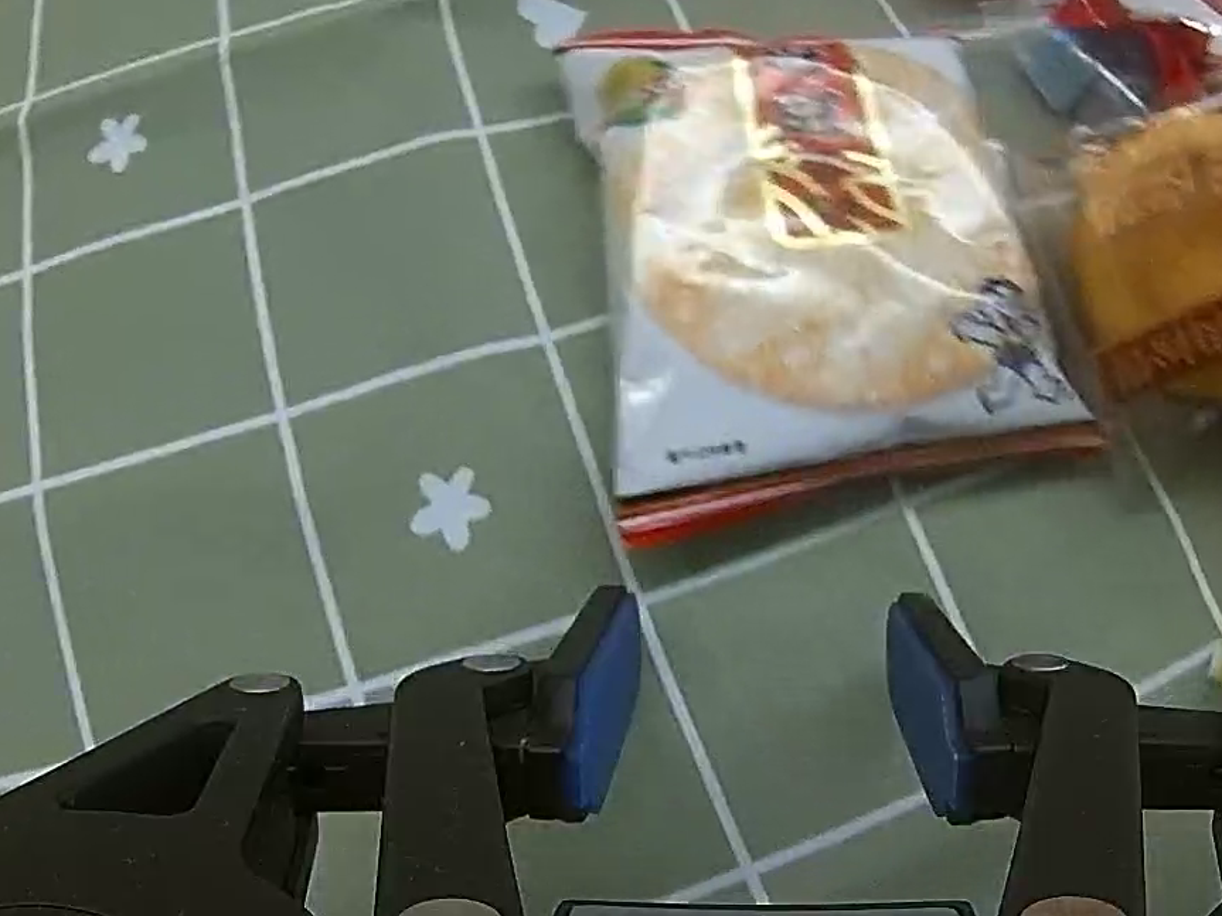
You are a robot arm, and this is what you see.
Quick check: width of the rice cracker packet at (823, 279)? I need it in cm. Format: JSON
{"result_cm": 7.4}
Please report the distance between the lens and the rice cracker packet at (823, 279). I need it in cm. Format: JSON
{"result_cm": 18.1}
